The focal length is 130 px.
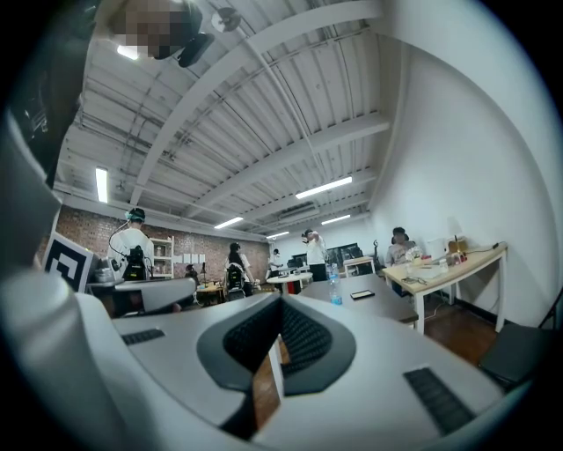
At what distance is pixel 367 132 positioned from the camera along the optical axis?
5.403ft

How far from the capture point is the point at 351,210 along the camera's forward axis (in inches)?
200.63

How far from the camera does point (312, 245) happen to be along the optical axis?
2.74 m

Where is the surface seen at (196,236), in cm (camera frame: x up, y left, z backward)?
(-45.7, 301.3, -421.5)

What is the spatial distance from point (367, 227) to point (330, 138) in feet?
13.99

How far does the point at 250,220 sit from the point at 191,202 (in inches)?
80.10

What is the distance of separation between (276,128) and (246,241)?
446.6 centimetres

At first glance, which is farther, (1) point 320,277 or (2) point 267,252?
(2) point 267,252

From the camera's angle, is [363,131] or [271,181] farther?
[271,181]

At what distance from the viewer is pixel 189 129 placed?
1.46 m

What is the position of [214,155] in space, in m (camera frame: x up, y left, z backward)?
(1.242, 1.234, -2.115)

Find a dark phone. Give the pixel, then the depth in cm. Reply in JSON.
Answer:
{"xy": [361, 293], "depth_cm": 83.0}

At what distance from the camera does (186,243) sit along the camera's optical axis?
382.7cm

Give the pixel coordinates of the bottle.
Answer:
(334, 286)

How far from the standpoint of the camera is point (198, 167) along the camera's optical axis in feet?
7.54

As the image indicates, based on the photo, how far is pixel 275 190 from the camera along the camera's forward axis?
3.64 m

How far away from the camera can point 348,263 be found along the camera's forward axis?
3.37 metres

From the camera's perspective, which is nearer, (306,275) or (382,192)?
(306,275)

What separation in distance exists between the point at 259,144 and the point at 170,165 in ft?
5.90
